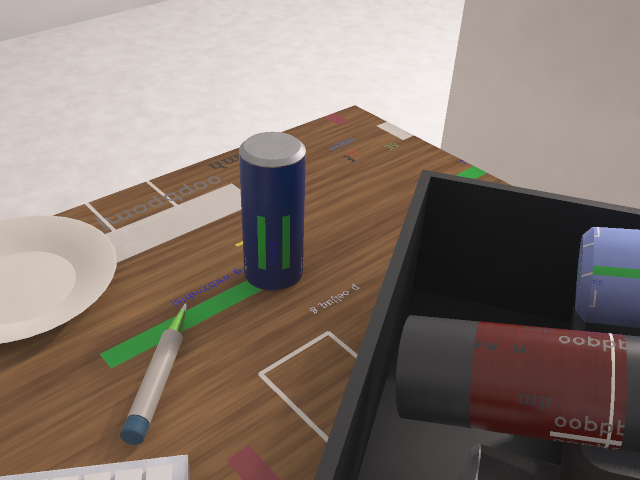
Which is the more distant of the marker @ <153, 382> and the spot at pixel <617, 451>? Tell me briefly. -> I'd go with the marker @ <153, 382>.
Taking depth into account, what's the distance between the marker @ <153, 382> and the can @ <272, 209>? Tell me briefly. -> About 15.9 cm, straight-line.
From this vantage point, how far off is the can @ <272, 209>? Tell me briefly. -> The depth is 52.3 cm.
Which is nearer to the camera, would you say: the spot at pixel <493, 267> or the spot at pixel <47, 27>? Tell me briefly. -> Looks like the spot at pixel <493, 267>.
